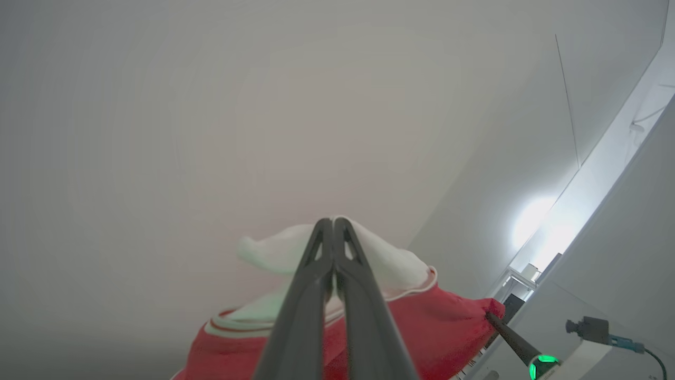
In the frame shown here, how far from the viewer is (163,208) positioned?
30.8 cm

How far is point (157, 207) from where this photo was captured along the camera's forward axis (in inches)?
12.09
